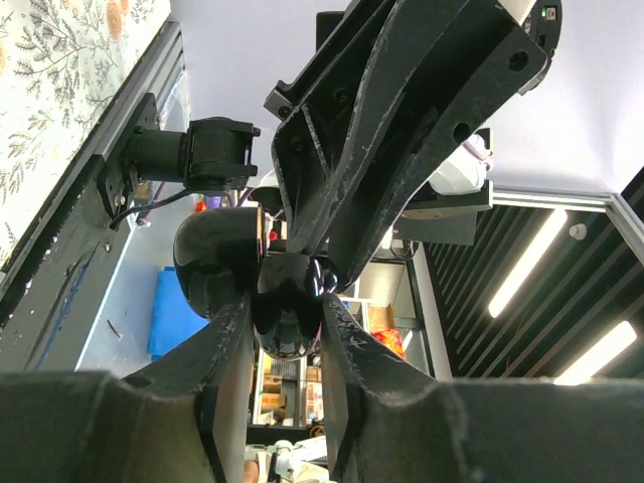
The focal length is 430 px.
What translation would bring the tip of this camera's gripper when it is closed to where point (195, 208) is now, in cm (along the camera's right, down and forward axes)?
(-26.0, -9.1, 76.7)

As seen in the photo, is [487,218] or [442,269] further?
[442,269]

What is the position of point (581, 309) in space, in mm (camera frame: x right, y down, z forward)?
(1701, 448, 2950)

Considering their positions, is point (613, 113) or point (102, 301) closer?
point (102, 301)

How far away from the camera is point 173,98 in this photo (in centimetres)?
69.1

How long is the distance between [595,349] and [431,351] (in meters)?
2.125

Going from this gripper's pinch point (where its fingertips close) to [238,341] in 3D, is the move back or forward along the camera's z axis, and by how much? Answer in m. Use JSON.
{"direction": "back", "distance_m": 0.051}

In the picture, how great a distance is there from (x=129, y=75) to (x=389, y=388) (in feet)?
1.843

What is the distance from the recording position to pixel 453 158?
45.2cm

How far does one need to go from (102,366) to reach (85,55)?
325 mm

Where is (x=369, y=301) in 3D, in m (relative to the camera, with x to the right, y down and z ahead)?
(0.528, 0.676, 4.935)

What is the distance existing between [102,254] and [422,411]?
0.474m

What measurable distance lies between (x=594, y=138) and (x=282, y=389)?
366.5 centimetres

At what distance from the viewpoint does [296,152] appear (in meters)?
0.196

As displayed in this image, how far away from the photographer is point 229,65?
766 millimetres

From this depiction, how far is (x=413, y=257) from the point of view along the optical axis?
5.401 m

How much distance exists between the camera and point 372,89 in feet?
0.519

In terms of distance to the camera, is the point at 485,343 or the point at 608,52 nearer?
the point at 608,52

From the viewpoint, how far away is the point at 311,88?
7.53 inches

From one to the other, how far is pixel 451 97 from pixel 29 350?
1.151 ft

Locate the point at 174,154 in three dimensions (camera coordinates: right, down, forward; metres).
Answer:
(-0.175, -0.103, 0.502)

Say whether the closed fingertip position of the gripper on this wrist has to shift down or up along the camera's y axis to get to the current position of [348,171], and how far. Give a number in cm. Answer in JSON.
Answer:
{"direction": "up", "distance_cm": 4.5}

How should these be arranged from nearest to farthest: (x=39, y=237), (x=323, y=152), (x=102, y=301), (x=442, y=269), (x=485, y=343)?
1. (x=323, y=152)
2. (x=39, y=237)
3. (x=102, y=301)
4. (x=485, y=343)
5. (x=442, y=269)

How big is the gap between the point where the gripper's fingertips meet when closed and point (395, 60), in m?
0.095

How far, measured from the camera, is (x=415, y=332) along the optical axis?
4.984m

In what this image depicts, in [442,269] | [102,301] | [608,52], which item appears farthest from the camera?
[442,269]

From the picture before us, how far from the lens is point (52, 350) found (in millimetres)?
359
